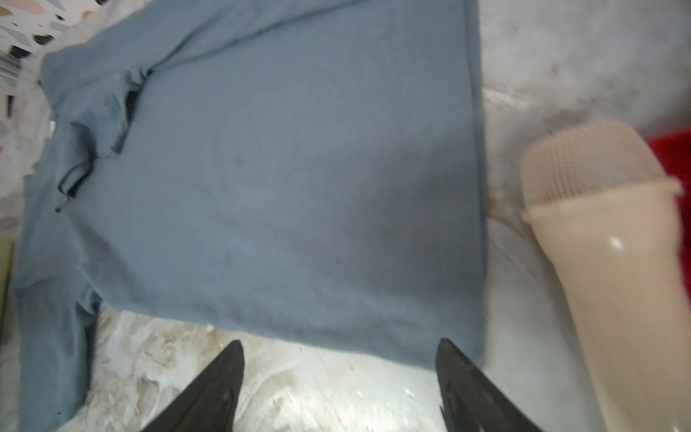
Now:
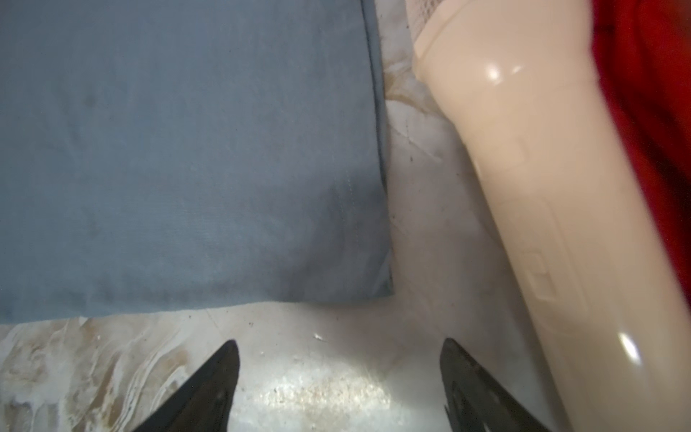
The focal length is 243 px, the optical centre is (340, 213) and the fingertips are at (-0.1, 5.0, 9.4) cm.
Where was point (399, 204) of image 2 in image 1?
[492, 304]
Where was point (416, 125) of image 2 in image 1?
[513, 244]
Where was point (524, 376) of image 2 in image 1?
out of view
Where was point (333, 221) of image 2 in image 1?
[434, 305]
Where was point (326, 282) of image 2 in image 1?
[423, 352]
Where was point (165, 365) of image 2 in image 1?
[274, 382]
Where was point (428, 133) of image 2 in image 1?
[523, 253]
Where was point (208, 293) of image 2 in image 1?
[321, 335]
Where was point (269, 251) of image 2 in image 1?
[376, 315]
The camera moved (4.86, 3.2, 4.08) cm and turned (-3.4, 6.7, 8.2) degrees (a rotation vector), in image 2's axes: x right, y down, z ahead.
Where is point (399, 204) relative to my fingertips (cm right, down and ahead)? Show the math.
Match in image 1: (492, 304)
Lens distortion: small
Without the rotation = (492, 304) rotated by (3.4, -6.7, -8.2) degrees = (462, 264)
Shift in x = 462 - 399 = 63 px
Pixels from centre = 462 - 340 = 122 px
Depth = (focal length * move right - pixels from centre * move ahead) / shift = (243 * 4.86 - 122 * 4.08) / 63 = (1180.98 - 497.76) / 63 = 683.22 / 63 = 10.8 cm
Right of the camera = (x - centre x) * depth / focal length = (399 - 340) * 10.8 / 243 = 2.6 cm
Down from the camera = (y - centre y) * depth / focal length = (204 - 213) * 10.8 / 243 = -0.4 cm
From the fingertips = (right, down, depth) - fingertips = (2.6, -0.4, 10.8) - (-0.1, 5.0, 9.4) = (2.7, -5.4, 1.4) cm
Between the fingers? no
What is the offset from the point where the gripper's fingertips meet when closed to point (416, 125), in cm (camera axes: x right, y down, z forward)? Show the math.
Match in image 1: (513, 244)
Lens distortion: small, but non-square pixels can throw off triangulation
Depth by eye ≈ 10.8 cm
Right of the camera ≈ 3.4 cm
Down from the camera ≈ -3.6 cm
From the fingertips = (right, down, depth) - fingertips = (3.4, -3.6, 10.8) - (-0.1, 5.0, 9.4) = (3.5, -8.6, 1.4) cm
Between the fingers? no
